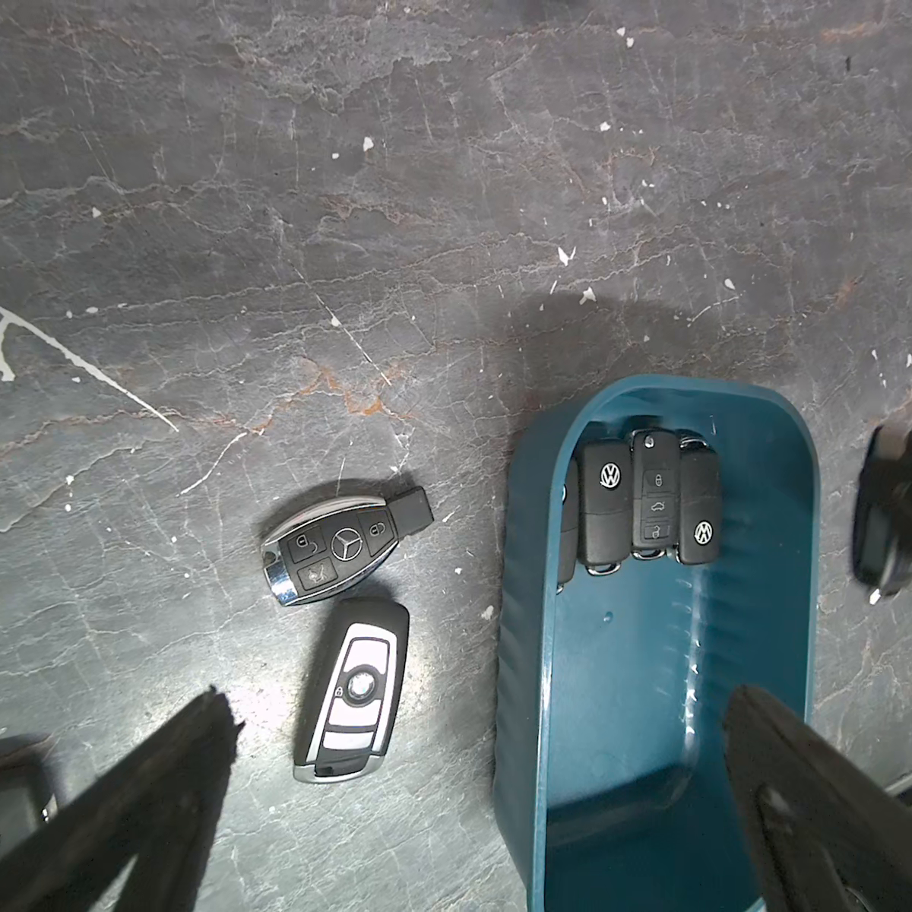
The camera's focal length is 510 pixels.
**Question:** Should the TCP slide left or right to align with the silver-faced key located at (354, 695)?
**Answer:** left

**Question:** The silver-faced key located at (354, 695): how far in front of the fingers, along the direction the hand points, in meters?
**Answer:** 0.086 meters

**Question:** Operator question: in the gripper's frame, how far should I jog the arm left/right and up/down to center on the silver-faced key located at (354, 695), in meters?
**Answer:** 0.053 meters left, 0.103 meters down

